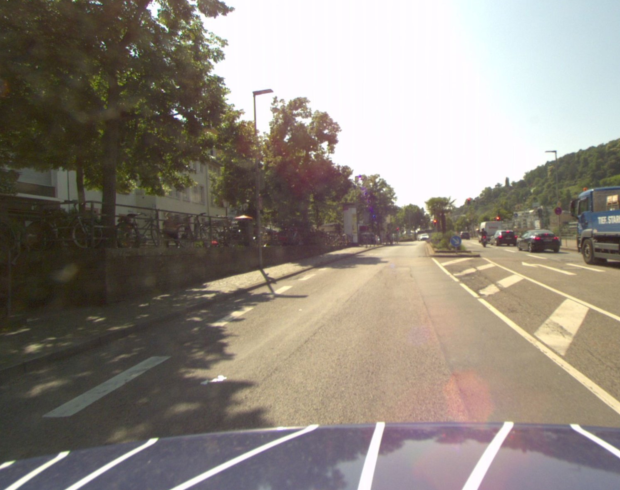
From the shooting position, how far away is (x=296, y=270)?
51.5 ft

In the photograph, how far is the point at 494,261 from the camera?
17.0 m

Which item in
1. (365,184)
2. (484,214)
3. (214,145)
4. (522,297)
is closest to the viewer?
(522,297)

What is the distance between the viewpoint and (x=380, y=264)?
18.1 meters

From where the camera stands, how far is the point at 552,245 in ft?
67.8

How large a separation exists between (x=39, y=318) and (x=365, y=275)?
8.78m

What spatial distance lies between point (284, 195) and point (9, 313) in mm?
16152

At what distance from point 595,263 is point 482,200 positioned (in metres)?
38.5

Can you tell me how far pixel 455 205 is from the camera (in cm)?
2637

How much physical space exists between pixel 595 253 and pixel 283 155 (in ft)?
59.4

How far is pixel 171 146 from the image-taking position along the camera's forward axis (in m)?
13.9

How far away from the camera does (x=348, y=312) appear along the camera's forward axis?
25.4 feet

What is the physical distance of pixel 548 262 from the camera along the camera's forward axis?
15615 millimetres

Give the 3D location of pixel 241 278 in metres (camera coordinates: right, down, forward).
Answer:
(-2.14, 1.11, 13.55)

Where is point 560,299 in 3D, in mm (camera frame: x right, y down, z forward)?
(5629, 1243, 7603)

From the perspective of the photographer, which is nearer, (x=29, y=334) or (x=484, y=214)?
(x=29, y=334)

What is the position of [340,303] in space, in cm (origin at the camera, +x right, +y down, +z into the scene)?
(79, 134, 880)

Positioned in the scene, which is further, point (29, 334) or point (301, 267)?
point (301, 267)

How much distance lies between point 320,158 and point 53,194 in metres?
15.2

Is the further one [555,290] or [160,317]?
[555,290]

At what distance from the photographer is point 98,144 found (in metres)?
11.2

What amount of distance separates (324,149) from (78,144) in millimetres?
16100

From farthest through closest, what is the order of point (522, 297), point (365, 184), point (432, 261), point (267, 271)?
point (365, 184)
point (432, 261)
point (267, 271)
point (522, 297)
